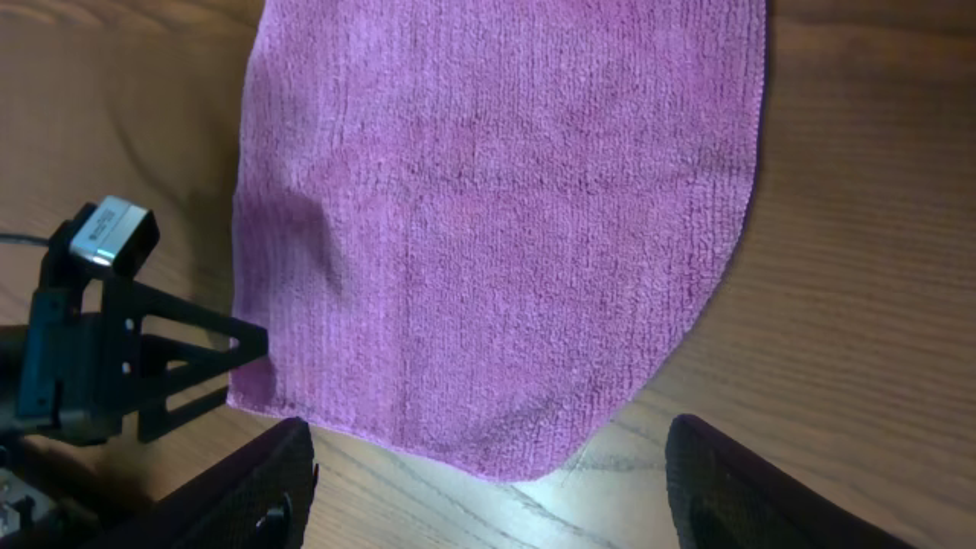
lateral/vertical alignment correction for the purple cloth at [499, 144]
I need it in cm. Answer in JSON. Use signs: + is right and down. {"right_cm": 0.7, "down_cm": -2.4}
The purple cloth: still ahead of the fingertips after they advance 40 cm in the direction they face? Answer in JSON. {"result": false}
